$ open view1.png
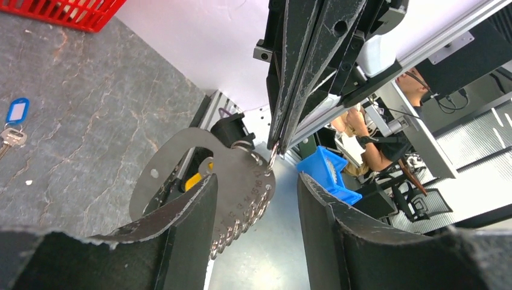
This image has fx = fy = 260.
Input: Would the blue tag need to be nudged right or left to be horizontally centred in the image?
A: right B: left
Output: A
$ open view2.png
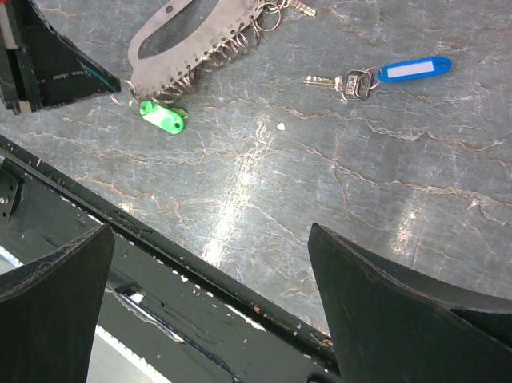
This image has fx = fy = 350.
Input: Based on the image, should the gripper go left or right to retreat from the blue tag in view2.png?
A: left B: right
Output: A
